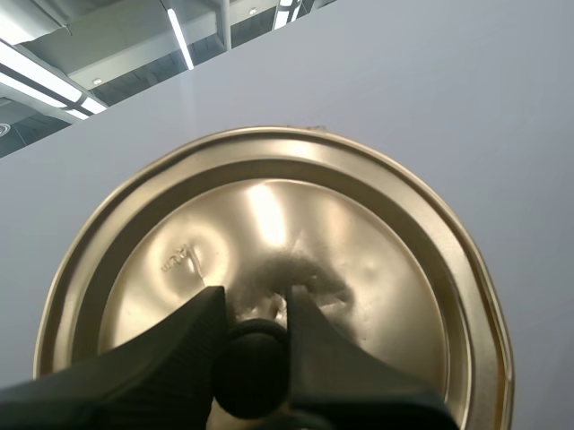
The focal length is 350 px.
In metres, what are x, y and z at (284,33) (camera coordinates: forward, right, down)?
(0.286, -0.007, -0.149)

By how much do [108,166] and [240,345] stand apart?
0.661ft

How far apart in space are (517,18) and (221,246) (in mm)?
329

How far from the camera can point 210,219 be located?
0.460 ft

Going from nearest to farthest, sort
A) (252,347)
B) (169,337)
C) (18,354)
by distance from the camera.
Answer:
(169,337)
(252,347)
(18,354)

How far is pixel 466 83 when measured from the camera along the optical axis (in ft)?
0.928

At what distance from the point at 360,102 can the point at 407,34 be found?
78 mm

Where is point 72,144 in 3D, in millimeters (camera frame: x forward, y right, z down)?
(255, -163, -51)

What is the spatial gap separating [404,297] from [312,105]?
18.3cm

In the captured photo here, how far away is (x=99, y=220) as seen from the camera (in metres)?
0.136

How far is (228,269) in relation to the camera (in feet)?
0.448

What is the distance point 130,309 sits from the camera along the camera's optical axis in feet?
0.465

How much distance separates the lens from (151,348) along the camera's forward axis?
8.0 centimetres

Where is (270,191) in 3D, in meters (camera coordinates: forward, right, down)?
(0.140, -0.009, -0.009)

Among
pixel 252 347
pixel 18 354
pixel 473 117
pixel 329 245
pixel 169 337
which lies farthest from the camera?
pixel 473 117

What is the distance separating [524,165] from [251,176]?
235 mm

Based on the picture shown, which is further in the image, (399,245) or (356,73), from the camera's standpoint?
(356,73)

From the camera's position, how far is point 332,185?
139 mm

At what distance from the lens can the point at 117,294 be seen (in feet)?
0.466

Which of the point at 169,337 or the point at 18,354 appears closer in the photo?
the point at 169,337

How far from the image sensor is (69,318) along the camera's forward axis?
13.5 cm

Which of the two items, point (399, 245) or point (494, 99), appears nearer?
point (399, 245)

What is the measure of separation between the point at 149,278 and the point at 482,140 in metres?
0.260
